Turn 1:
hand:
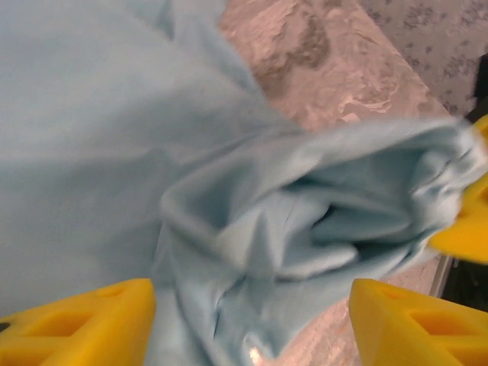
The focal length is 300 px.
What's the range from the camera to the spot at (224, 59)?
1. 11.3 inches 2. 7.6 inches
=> 1.
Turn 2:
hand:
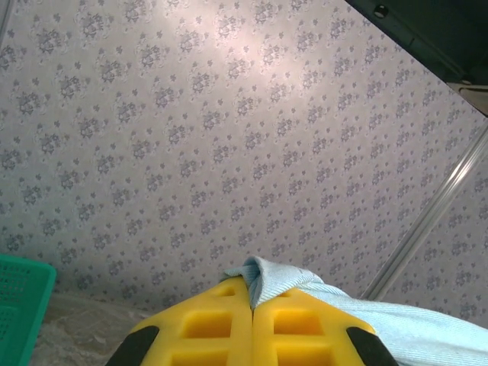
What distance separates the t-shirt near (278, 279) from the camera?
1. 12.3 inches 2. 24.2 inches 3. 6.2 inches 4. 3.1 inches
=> 4.
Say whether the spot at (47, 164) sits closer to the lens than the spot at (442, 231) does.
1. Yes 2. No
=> 1.
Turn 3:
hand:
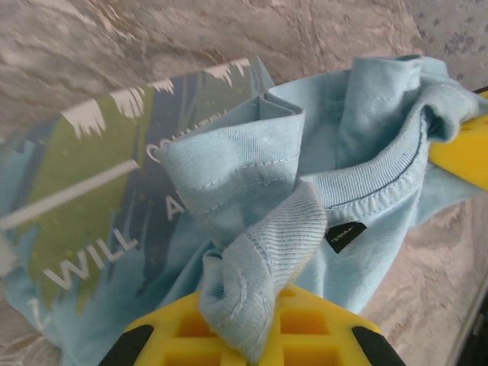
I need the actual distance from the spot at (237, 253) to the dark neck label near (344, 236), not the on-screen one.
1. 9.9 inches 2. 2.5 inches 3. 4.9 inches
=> 2.
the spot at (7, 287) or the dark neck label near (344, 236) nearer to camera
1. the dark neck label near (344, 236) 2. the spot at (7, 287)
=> 1.
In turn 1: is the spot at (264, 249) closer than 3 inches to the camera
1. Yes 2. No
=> 2.
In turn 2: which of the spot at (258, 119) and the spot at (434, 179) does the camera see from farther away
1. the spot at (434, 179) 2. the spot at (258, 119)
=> 1.
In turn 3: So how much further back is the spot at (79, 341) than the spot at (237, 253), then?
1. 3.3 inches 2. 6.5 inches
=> 1.
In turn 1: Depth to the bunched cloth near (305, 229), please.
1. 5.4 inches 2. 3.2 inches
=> 1.
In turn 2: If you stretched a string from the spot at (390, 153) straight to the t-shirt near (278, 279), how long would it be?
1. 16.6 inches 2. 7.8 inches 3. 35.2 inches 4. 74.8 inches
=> 3.
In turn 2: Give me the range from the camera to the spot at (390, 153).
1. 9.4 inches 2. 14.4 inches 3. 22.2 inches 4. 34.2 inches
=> 4.
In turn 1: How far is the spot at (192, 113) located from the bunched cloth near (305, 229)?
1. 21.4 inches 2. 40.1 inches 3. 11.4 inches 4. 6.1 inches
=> 4.
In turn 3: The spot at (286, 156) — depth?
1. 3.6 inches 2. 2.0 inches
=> 1.
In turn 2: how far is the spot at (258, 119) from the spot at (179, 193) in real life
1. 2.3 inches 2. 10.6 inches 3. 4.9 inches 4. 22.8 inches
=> 2.
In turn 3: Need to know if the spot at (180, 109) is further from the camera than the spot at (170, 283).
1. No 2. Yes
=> 2.
